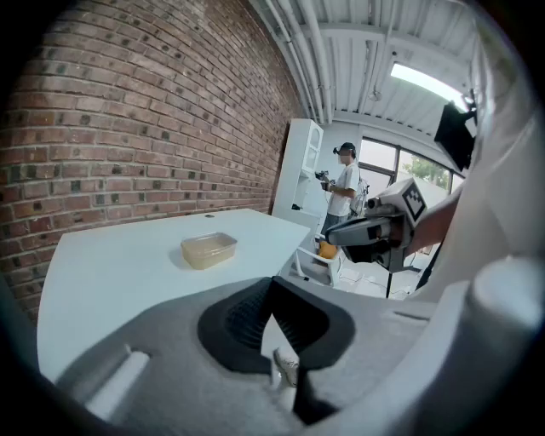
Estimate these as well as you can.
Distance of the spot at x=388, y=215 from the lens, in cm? I'd say 16.7 centimeters.
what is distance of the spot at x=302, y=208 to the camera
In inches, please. 68.4 inches.
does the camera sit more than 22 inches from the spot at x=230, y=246 nope
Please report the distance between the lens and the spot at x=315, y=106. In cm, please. It's 191.9 centimeters away.
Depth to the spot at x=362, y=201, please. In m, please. Looks like 1.371 meters.
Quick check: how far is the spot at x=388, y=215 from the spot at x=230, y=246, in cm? ~39.9 centimeters
